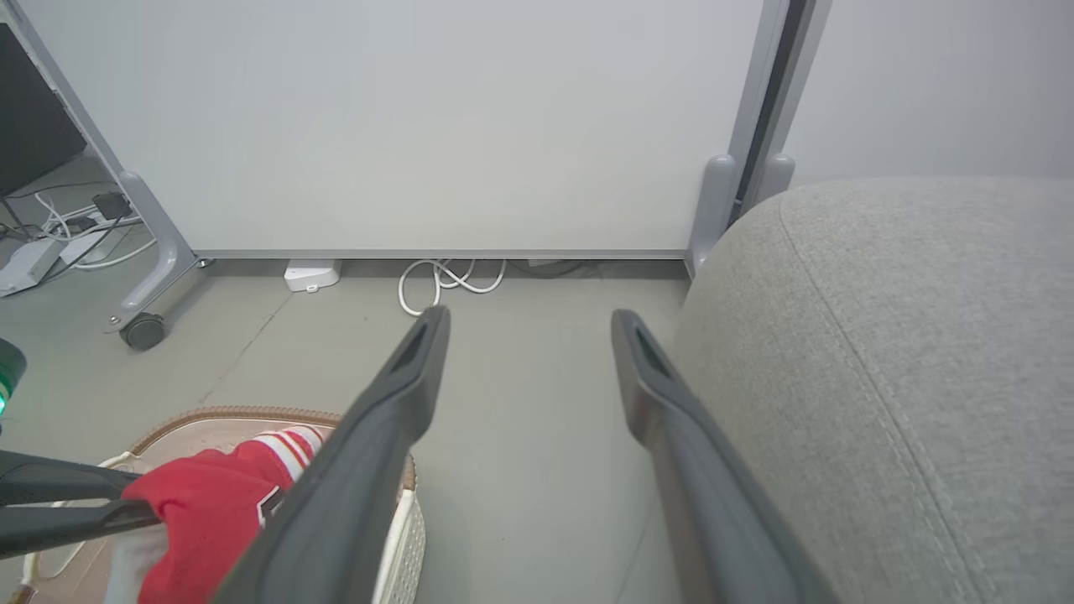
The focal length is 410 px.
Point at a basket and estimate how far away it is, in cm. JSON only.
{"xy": [214, 426], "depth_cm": 40.4}
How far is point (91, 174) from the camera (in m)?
1.322
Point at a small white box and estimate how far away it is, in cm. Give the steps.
Position in the image: (311, 275)
Opposite edges: (284, 275), (339, 275)
Span in pixels = 339 - 284 = 55 px
Real span ≈ 9.9 cm
Depth = focal length × real span / span in pixels = 410 × 9.9 / 55 = 73.8 cm
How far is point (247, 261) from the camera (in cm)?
87.3
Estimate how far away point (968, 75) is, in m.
0.464
